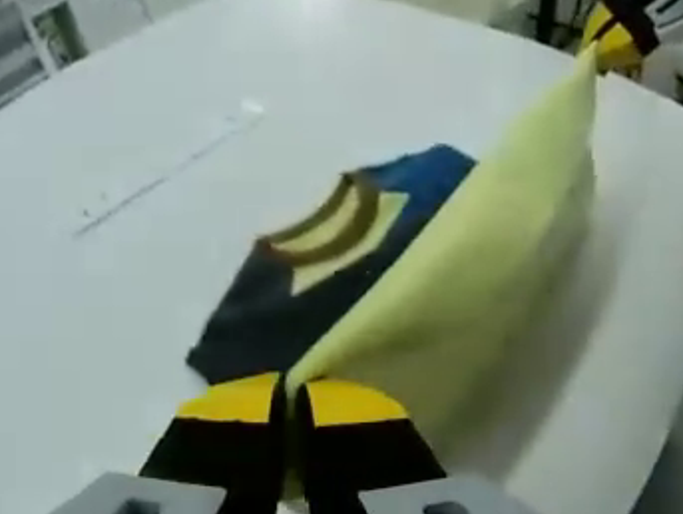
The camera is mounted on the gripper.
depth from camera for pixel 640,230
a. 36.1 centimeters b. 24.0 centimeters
a. 36.1 centimeters
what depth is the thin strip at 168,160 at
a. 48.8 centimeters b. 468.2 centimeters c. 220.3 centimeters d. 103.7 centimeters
a. 48.8 centimeters
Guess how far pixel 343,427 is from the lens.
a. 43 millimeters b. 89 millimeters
b. 89 millimeters
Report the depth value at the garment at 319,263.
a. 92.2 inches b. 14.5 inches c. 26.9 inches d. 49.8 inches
b. 14.5 inches
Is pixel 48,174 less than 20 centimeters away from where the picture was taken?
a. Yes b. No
b. No
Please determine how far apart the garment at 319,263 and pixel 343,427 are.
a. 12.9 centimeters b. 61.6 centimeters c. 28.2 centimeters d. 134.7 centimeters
c. 28.2 centimeters
